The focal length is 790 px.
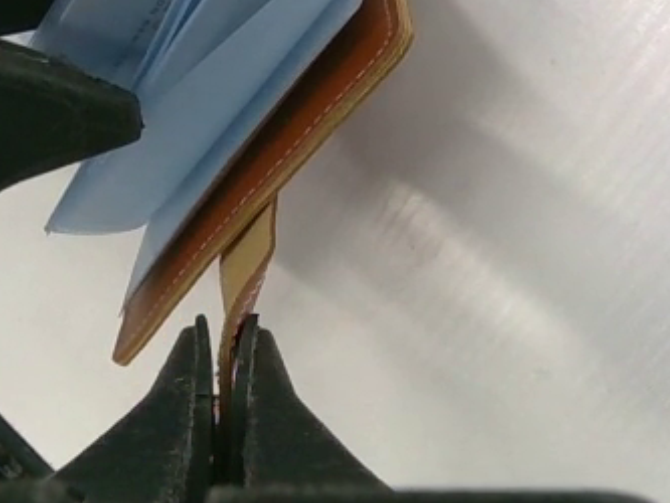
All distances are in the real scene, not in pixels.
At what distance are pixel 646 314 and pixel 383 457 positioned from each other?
3.31 inches

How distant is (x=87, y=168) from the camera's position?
0.586ft

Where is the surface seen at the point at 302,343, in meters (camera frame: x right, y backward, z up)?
(-0.010, -0.233, -0.027)

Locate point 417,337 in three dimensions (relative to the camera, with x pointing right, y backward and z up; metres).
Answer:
(0.022, -0.219, -0.023)

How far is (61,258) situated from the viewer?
26.4cm

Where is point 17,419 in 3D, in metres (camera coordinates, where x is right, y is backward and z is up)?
(-0.121, -0.293, -0.064)

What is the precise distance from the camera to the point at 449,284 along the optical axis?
212 millimetres

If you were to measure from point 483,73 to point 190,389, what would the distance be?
120mm

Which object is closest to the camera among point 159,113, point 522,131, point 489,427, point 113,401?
point 159,113

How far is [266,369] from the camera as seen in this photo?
11.9 cm

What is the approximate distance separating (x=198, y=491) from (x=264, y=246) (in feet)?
0.26

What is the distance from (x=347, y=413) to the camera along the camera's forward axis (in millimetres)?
234

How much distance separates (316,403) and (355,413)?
1.2cm

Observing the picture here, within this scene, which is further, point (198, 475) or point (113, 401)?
point (113, 401)

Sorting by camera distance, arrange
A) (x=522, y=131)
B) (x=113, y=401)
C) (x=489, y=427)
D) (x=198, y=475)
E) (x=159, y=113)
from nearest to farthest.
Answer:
(x=198, y=475) → (x=159, y=113) → (x=522, y=131) → (x=489, y=427) → (x=113, y=401)

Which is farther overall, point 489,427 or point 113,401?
point 113,401

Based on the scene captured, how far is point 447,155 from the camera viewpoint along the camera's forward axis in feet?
0.67

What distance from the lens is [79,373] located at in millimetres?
274

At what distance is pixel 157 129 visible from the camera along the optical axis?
168 millimetres

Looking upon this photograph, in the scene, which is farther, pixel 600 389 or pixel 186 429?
pixel 600 389

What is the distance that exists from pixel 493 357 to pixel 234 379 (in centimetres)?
11.3

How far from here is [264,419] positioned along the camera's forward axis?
98mm

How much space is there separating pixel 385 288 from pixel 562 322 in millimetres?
46
